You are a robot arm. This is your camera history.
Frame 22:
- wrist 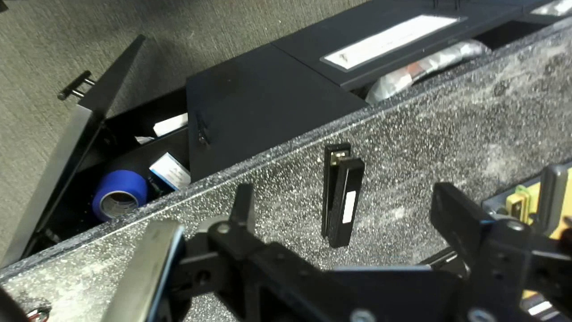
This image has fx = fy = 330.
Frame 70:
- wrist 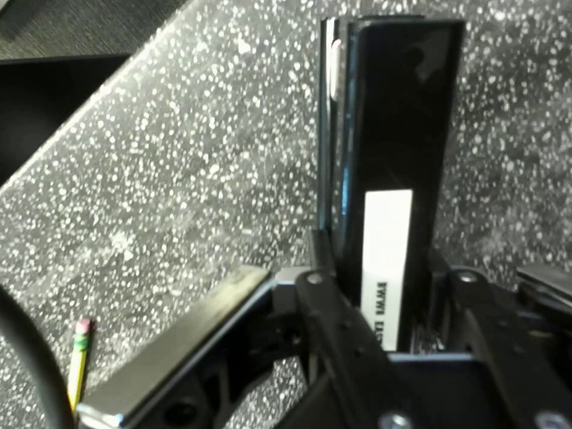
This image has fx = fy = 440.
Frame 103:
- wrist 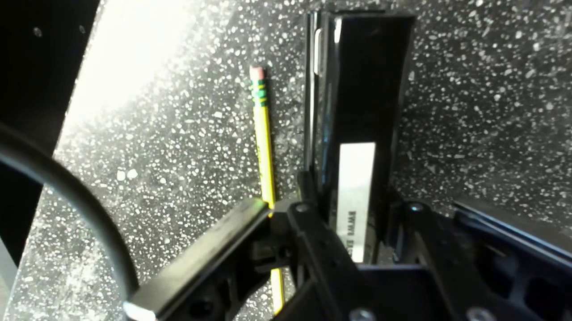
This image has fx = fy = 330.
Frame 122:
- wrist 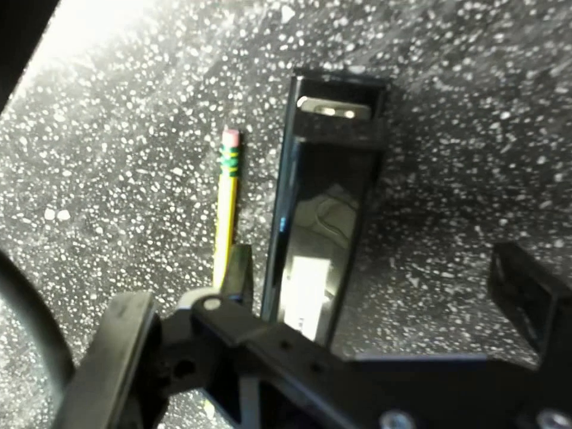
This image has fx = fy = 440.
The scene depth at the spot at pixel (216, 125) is 180 mm.
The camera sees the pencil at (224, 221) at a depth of 195 mm.
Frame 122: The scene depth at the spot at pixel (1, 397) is 286 mm.
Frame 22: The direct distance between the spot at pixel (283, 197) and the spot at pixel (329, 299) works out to 409 mm.
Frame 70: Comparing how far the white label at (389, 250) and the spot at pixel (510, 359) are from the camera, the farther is the white label at (389, 250).
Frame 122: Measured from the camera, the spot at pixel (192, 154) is 187 mm away.
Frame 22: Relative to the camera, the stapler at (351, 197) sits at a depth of 456 mm.
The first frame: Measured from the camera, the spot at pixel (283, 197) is 481 mm away.
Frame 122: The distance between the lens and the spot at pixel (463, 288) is 204 mm.
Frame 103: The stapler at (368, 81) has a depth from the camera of 109 mm.
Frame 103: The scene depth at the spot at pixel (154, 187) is 192 mm.
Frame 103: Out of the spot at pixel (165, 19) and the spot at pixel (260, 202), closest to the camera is the spot at pixel (260, 202).
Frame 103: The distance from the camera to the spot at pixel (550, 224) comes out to 193 mm.
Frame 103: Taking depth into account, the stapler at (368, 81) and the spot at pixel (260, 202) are 59 mm apart.
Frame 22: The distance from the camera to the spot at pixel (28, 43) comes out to 1004 mm.
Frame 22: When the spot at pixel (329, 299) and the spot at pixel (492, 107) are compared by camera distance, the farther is the spot at pixel (492, 107).
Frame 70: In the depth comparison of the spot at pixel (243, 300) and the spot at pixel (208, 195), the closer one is the spot at pixel (243, 300).
